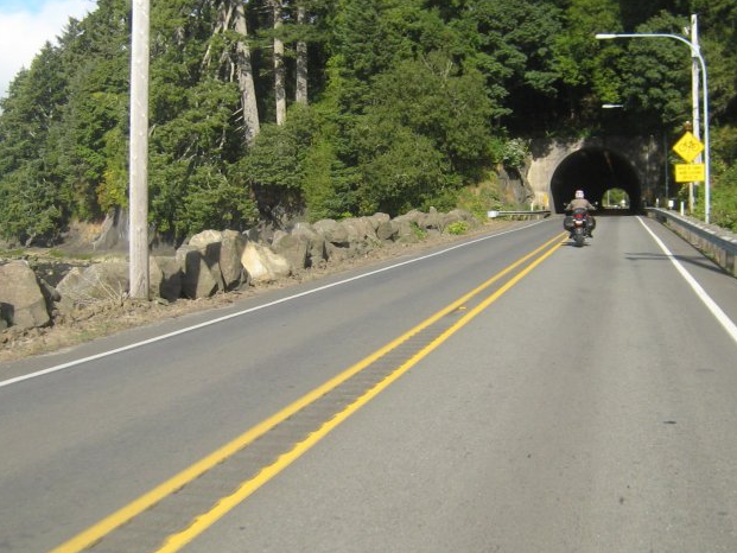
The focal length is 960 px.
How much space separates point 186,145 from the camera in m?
56.3

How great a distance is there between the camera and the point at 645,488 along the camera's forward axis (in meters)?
6.12

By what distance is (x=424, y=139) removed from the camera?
5518 cm

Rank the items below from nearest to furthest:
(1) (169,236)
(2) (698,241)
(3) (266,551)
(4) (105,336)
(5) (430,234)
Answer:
(3) (266,551) → (4) (105,336) → (2) (698,241) → (5) (430,234) → (1) (169,236)

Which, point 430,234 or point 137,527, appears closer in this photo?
point 137,527

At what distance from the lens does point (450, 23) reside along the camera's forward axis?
2711 inches

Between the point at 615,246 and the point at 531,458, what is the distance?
25.8 metres

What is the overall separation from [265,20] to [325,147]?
1403 cm

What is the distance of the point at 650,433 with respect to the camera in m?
7.51

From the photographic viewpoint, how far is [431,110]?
55763mm

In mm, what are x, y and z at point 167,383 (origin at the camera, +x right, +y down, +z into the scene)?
(-2078, 1111, 10005)

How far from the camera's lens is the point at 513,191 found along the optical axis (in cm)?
7057

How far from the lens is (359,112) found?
208 ft

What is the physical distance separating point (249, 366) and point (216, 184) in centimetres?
4601

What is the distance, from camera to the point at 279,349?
39.6 ft

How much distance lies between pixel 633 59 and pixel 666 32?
9.65 ft

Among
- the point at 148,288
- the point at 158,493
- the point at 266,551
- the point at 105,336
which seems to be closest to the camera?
the point at 266,551

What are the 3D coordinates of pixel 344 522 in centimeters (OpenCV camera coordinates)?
(-14, 141, 553)

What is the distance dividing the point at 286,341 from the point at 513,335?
3013 millimetres

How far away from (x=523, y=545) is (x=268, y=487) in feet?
6.04

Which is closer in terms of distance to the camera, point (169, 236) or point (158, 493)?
point (158, 493)

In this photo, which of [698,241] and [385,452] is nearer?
[385,452]

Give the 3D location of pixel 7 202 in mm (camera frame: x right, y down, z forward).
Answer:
(-29723, -6131, 79366)
